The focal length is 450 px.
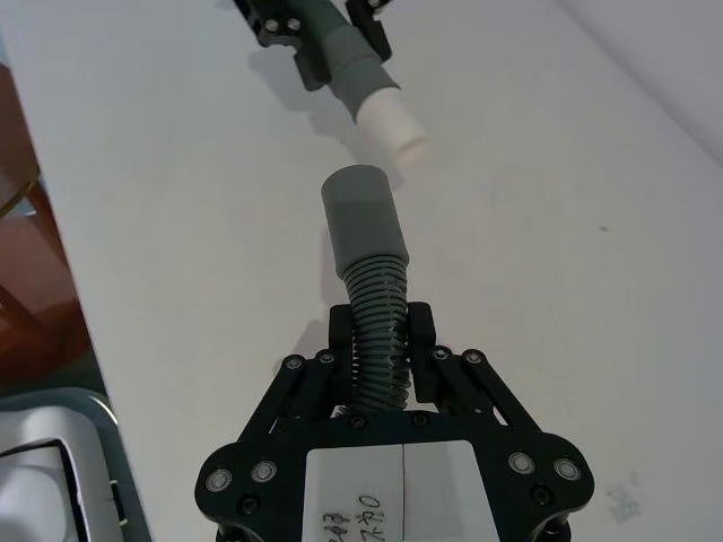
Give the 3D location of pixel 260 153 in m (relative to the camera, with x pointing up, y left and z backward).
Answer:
(0.088, 0.074, -0.330)

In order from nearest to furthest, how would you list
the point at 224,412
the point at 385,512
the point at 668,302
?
1. the point at 385,512
2. the point at 224,412
3. the point at 668,302

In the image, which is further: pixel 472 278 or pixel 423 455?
pixel 472 278

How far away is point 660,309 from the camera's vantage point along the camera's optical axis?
284 millimetres

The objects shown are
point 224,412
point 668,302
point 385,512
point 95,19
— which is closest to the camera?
point 385,512

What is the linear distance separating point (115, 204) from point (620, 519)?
0.355 metres

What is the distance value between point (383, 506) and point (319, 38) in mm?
198

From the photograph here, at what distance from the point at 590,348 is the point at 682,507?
8.8 cm

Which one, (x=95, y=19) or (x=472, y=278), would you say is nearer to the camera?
(x=472, y=278)

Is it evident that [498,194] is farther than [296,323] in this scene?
Yes

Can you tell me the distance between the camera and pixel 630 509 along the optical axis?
21.8 centimetres

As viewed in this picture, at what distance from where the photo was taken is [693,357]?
0.872 feet

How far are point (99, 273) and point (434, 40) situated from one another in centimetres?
35.3

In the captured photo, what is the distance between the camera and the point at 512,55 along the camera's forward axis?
0.419 meters

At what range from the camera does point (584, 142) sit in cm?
37.3

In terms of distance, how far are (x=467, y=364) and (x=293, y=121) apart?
0.858 ft

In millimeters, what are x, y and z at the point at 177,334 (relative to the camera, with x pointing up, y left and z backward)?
(-38, 108, -263)

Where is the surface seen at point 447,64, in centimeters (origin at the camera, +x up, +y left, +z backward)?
(19.0, -8.1, -40.8)

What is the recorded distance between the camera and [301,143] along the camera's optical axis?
33.6 centimetres

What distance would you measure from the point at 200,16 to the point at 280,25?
0.809 ft

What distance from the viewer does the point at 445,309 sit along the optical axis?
0.276 metres

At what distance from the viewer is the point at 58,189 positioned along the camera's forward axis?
0.316 metres

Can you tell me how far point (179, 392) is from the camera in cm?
24.5
